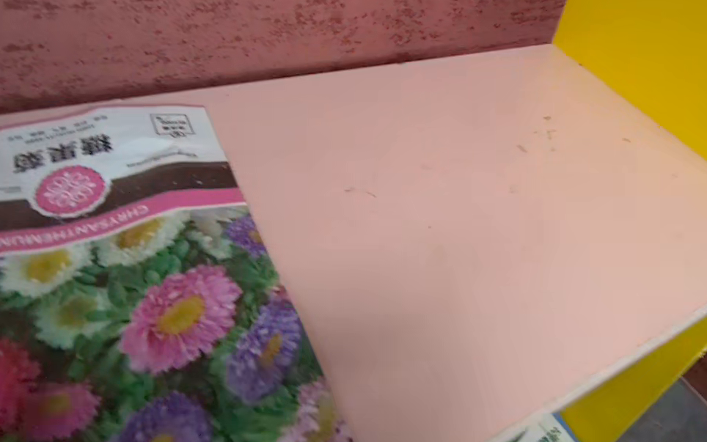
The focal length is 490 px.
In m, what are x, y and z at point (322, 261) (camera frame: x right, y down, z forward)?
(-0.010, 0.014, 0.185)

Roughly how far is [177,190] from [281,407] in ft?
0.305

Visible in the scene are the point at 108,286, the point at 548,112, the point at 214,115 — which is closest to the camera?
the point at 108,286

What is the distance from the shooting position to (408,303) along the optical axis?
17.5 centimetres

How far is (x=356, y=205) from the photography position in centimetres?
20.7

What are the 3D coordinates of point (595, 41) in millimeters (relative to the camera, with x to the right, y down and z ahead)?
(162, -112, 312)

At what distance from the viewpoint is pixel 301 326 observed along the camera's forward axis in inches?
6.44

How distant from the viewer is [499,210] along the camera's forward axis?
21.3cm

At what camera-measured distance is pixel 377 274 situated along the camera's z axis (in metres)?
0.183

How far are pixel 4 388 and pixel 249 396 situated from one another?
0.205 ft

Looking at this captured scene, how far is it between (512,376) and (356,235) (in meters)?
0.077

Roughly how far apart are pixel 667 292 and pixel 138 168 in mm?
218

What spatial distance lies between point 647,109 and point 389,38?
9.54 inches

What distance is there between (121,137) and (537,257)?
0.176 m

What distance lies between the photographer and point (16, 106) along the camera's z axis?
0.360 meters

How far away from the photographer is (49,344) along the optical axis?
0.153 meters

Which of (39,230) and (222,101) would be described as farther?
(222,101)

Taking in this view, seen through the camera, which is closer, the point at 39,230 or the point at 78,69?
the point at 39,230

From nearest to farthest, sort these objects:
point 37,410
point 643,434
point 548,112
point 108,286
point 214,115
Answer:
1. point 37,410
2. point 108,286
3. point 214,115
4. point 548,112
5. point 643,434

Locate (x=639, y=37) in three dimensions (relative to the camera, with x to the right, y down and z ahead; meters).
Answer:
(0.175, -0.105, 0.283)

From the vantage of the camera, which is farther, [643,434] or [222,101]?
[643,434]

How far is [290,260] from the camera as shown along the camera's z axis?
184 millimetres

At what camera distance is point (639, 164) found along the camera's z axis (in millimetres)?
252
